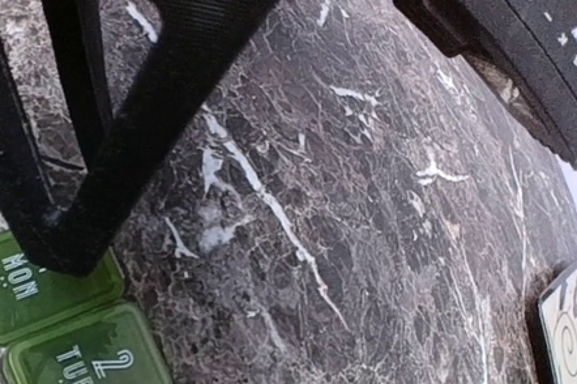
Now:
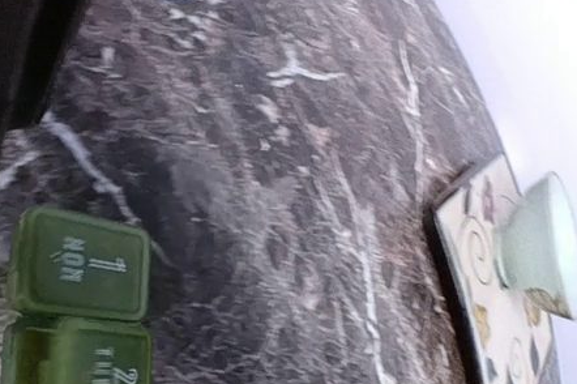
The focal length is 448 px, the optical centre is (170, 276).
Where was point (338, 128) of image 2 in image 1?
[466, 225]
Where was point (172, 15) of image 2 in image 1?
[346, 111]
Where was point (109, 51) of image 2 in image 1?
[302, 137]
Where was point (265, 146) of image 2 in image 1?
[415, 237]
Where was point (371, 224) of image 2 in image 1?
[488, 312]
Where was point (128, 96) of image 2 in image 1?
[319, 179]
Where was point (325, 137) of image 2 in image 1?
[456, 233]
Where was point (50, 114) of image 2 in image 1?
[261, 184]
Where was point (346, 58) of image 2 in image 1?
[470, 162]
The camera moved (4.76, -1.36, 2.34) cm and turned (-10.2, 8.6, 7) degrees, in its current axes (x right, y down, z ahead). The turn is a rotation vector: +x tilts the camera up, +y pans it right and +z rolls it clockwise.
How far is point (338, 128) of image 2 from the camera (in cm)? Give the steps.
Match in image 1: (466, 225)
Lens distortion: too large to triangulate
Depth by eye ≈ 22.8 cm
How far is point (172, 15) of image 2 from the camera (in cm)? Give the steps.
Match in image 1: (346, 111)
Lens distortion: too large to triangulate
Depth by eye ≈ 18.5 cm
